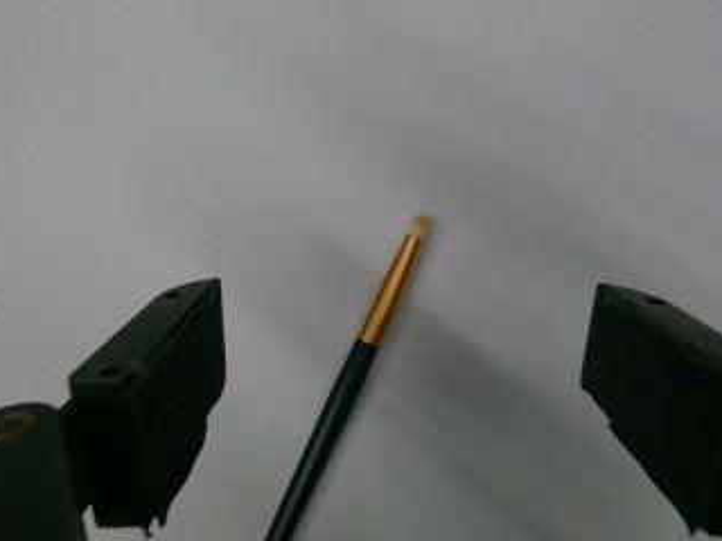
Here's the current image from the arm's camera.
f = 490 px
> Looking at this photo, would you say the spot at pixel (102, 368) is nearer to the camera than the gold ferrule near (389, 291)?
Yes.
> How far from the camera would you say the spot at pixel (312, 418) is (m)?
Approximately 0.15m.
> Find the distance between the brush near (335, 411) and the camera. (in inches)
Approximately 6in.
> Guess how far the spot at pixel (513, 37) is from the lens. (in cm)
Approximately 17cm.
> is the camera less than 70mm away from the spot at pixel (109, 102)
No.
